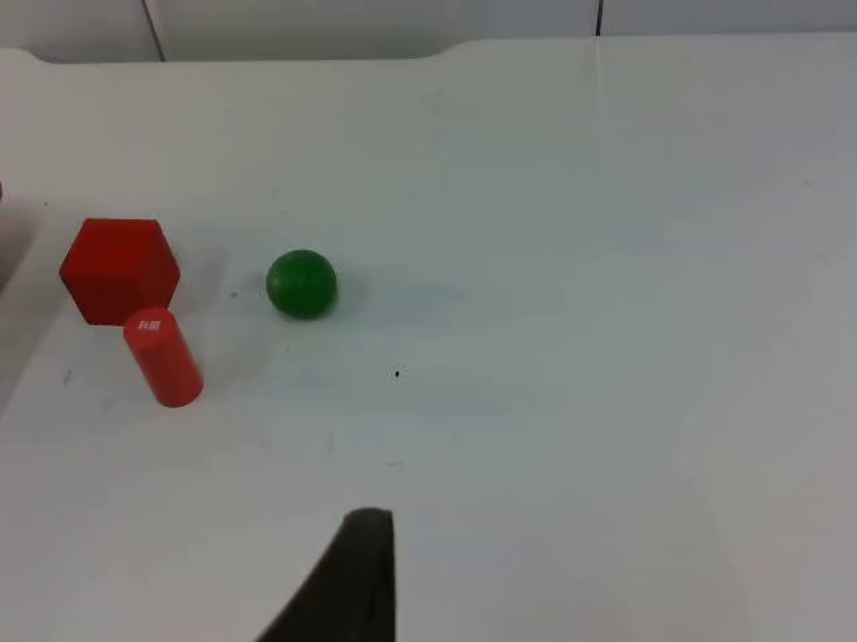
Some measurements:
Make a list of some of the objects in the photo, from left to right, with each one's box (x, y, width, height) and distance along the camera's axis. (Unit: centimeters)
- red cube: [60, 218, 119, 107], 49.1 cm
- red cylinder: [123, 308, 81, 100], 44.1 cm
- green ball: [266, 249, 71, 69], 49.9 cm

